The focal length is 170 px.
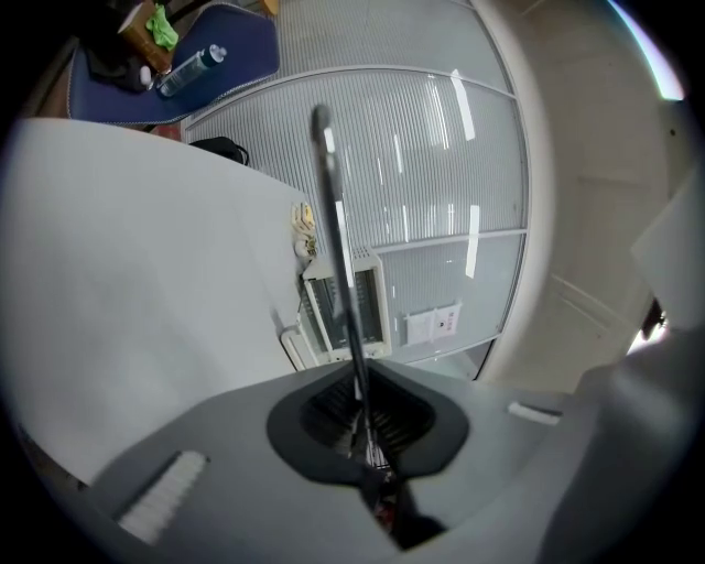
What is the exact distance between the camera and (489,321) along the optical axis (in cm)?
129.1

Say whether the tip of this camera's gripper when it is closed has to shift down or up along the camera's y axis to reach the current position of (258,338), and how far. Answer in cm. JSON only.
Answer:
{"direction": "down", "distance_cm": 4.7}

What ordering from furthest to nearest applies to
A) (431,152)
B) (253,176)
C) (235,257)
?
1. (431,152)
2. (253,176)
3. (235,257)

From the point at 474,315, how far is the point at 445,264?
62.4 cm

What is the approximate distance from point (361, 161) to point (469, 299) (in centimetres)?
123.0

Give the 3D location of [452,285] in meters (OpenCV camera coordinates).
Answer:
(0.696, 0.040, 1.093)

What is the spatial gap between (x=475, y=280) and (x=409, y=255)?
24.04 inches

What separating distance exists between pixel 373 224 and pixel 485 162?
0.86 metres

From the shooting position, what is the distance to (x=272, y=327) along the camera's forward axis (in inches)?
12.01

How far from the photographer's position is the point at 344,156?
0.73 metres

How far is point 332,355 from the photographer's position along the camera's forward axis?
0.62 metres

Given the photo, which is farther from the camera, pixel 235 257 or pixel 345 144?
pixel 345 144

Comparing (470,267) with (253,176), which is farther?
(470,267)

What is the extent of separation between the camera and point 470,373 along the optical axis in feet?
5.97

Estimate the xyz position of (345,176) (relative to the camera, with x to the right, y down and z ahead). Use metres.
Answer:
(-0.052, -0.537, 0.776)

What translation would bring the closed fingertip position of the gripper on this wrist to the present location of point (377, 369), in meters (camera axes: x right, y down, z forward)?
(0.005, -0.002, -0.023)

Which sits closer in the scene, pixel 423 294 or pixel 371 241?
pixel 371 241

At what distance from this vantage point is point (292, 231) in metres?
0.52

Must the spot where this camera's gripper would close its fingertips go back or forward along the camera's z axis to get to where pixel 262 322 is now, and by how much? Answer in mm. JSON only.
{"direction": "forward", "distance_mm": 165}

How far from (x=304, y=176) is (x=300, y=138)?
214 mm

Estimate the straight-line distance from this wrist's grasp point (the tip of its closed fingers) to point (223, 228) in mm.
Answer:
263

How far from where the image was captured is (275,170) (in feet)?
2.41

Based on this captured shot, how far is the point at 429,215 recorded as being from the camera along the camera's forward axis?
886mm

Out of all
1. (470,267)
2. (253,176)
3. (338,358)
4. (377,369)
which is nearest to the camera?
(377,369)

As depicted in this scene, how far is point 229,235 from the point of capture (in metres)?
0.22

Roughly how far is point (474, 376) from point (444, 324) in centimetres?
142.4

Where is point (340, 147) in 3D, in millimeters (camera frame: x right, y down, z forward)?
(-74, -683, 712)
